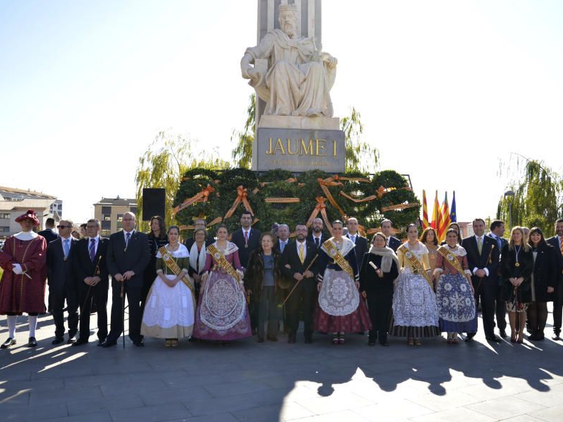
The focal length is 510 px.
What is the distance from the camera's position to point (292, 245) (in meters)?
7.17

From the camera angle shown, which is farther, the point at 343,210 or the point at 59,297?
the point at 343,210

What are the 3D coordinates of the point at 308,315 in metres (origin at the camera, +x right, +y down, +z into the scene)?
(0.37, 1.43, 7.00)

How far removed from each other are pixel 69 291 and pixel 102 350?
1118 mm

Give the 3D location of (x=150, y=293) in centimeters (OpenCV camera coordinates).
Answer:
(-172, 108, 681)

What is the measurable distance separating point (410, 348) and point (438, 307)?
2.49 feet

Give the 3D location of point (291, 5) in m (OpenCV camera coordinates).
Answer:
(0.23, -4.74, 11.70)

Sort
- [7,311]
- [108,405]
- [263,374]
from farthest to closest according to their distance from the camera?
[7,311] > [263,374] > [108,405]

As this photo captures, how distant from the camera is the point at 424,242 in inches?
296

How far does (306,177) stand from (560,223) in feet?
13.4

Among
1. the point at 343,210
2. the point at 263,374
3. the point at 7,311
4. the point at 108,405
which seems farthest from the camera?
the point at 343,210

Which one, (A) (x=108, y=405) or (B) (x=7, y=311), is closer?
(A) (x=108, y=405)

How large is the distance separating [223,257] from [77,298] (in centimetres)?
217

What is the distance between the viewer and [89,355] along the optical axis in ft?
20.1

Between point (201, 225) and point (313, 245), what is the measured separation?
65.5 inches

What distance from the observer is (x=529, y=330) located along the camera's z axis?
7203 mm

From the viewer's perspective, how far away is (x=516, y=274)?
704cm

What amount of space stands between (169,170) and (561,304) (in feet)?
57.3

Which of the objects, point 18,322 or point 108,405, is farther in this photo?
point 18,322

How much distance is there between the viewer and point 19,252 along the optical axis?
6.76 metres

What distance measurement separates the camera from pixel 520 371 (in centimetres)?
529

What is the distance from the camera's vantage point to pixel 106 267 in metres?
7.14

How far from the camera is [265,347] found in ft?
21.9
